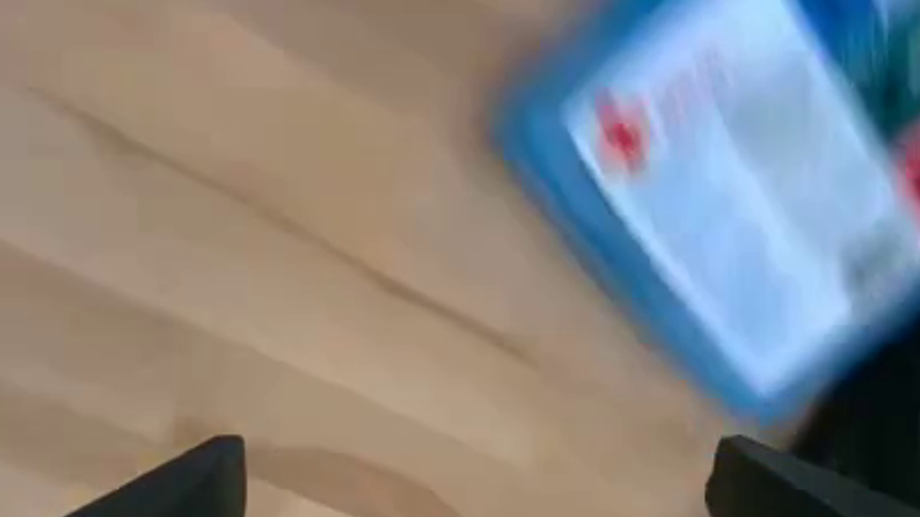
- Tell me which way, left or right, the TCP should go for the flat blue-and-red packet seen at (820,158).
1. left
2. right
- 2. right
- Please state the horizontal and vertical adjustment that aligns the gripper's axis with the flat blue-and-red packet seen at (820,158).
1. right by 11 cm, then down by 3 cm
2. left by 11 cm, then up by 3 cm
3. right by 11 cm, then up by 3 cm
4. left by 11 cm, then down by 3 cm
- 3. right by 11 cm, then up by 3 cm
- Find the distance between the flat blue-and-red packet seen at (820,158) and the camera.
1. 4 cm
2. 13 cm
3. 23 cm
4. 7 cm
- 3. 23 cm
